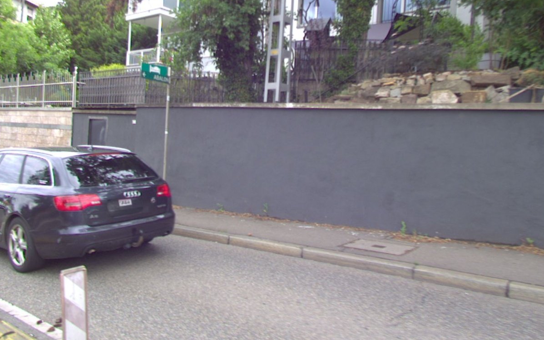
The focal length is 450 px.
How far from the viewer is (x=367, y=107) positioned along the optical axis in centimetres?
690

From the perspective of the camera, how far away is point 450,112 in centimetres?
620

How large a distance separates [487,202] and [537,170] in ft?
2.20

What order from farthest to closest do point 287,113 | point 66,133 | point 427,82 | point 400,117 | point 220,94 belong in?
point 66,133 → point 220,94 → point 287,113 → point 427,82 → point 400,117

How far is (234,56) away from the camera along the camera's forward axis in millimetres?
9667

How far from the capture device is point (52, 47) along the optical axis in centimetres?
3317

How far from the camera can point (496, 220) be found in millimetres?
5798

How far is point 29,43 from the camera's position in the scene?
3198 centimetres

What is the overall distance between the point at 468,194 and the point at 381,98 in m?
2.30

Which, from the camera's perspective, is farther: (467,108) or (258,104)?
(258,104)

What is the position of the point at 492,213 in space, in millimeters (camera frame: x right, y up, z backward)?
(2734, -518, -5823)

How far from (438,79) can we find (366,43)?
4.11m

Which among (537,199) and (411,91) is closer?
(537,199)

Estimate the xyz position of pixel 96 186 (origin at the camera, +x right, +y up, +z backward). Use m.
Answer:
(-1.82, -0.17, -4.61)

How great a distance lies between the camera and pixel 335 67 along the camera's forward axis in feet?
36.6

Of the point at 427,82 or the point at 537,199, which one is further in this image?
the point at 427,82

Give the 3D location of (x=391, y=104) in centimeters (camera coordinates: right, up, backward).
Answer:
(171, 92, -656)

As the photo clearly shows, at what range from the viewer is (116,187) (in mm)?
5318

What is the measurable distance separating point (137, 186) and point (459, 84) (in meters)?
4.87

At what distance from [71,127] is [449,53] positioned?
11.5 m

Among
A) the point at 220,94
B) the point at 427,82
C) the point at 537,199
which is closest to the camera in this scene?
the point at 537,199

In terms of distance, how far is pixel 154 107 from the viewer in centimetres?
992

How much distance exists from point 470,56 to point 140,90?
8208 millimetres
